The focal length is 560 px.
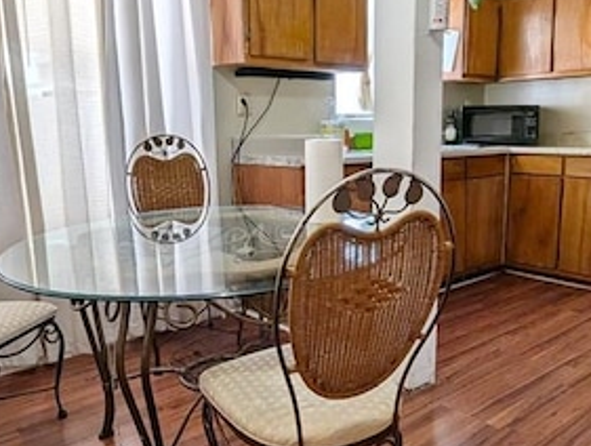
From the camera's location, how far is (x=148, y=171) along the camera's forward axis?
2.61m

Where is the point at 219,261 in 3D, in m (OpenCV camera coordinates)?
(-0.21, 0.11, 1.60)

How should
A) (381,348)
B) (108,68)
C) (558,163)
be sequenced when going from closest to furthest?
(381,348)
(108,68)
(558,163)

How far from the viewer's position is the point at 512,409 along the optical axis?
2157 millimetres

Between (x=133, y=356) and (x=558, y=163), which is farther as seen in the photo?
(x=558, y=163)

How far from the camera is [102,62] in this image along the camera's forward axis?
8.74 feet

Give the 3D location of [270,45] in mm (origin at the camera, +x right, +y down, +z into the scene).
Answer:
(-128, -966, 3035)

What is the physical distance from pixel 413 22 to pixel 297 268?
1356mm

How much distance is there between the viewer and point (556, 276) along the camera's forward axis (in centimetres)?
380

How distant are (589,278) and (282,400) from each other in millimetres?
2988

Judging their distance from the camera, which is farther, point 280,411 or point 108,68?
point 108,68

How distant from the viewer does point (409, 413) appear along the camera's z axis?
2.16 m

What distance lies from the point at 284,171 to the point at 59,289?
69.5 inches

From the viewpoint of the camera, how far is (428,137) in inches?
85.3

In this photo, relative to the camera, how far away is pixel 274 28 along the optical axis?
3038 millimetres

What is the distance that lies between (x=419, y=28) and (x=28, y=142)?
5.68ft

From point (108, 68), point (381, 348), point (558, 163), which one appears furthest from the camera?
point (558, 163)

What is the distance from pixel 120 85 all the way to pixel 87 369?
1342 mm

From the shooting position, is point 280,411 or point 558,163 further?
point 558,163

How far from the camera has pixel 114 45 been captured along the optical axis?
2.69 meters

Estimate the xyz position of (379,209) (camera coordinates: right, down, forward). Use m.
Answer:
(0.17, -0.03, 1.14)

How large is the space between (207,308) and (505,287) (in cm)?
199

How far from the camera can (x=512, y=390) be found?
2308 mm
